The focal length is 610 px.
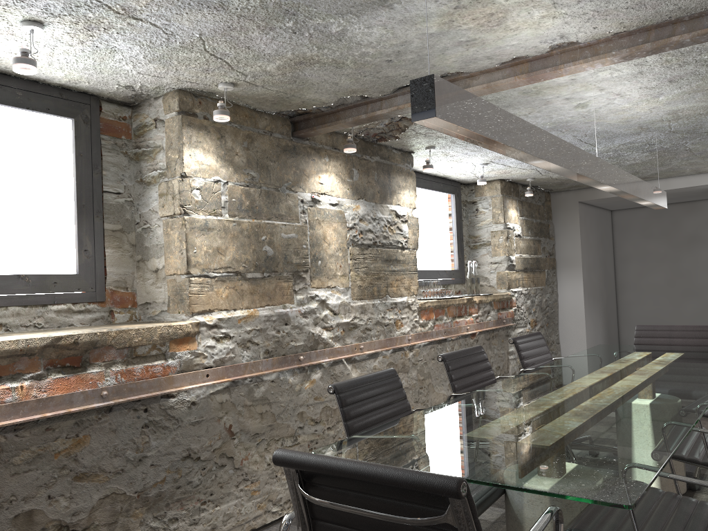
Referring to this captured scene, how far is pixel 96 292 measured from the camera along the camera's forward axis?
282cm

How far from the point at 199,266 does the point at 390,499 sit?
71.6 inches

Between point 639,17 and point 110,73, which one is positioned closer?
point 639,17

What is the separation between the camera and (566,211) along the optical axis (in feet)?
22.2

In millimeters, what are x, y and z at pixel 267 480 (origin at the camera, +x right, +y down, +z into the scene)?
(-435, 1089, 3102)

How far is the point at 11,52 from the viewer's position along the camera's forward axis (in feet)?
7.71

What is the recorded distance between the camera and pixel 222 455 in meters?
2.90

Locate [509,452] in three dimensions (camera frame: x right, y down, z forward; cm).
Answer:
(44, 53, 174)

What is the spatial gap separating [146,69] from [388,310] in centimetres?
219

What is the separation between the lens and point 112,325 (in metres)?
2.73

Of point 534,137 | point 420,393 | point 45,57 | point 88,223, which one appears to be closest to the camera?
point 534,137

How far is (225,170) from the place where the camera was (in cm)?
301

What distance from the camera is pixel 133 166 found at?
3.01 m

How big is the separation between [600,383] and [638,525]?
104 cm

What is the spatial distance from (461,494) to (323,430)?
244 centimetres

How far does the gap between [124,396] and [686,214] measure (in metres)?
6.93

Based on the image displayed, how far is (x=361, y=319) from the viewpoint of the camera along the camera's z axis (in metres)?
3.84

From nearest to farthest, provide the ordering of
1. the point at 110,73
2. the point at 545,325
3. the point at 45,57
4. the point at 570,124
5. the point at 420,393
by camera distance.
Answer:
the point at 45,57, the point at 110,73, the point at 570,124, the point at 420,393, the point at 545,325

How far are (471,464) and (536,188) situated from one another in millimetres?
5303

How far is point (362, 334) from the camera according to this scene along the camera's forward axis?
384 centimetres

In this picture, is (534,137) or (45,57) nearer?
(534,137)

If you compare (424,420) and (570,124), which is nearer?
(424,420)

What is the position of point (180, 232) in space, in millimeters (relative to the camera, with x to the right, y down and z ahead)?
(-795, -151, 2814)
